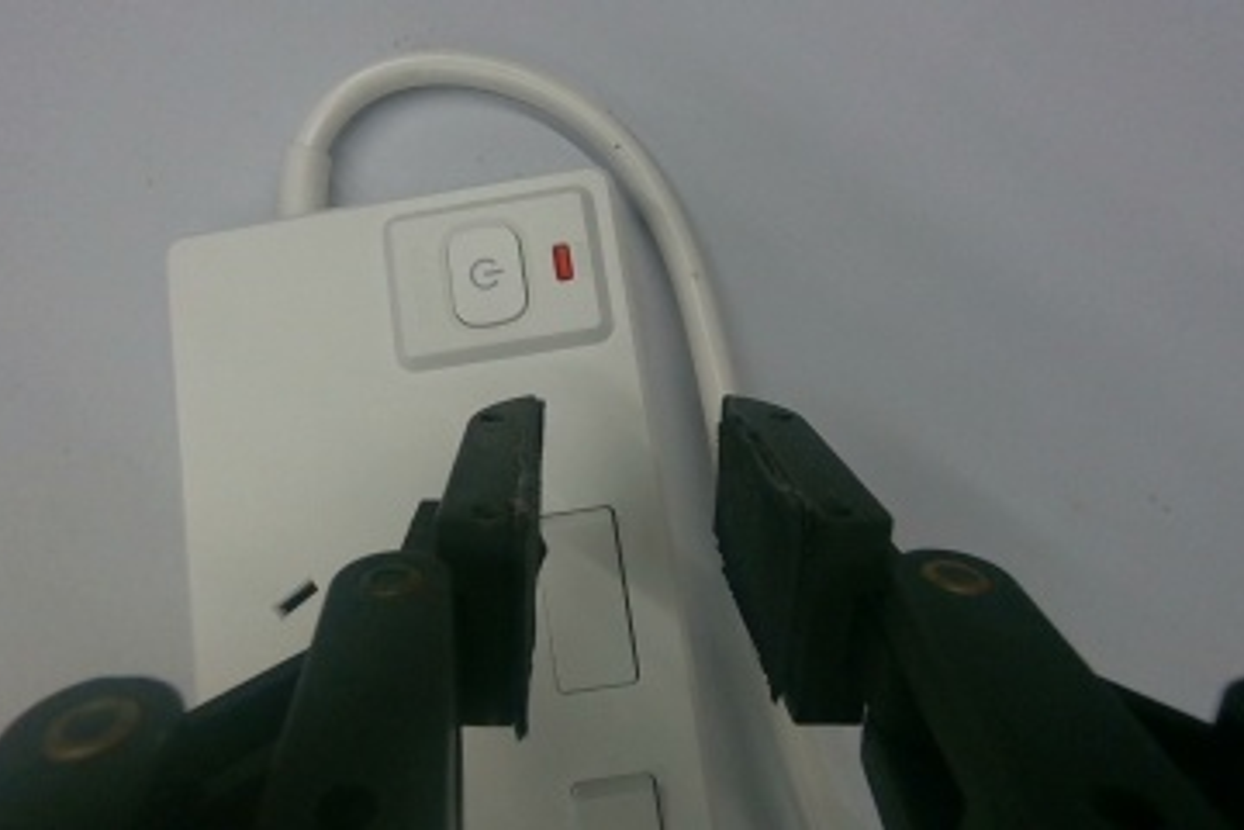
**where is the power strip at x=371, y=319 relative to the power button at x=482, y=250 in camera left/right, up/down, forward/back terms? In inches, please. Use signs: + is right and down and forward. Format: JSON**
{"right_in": -0.8, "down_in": 0.5, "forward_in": 0.1}

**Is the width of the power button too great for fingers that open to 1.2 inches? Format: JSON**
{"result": false}

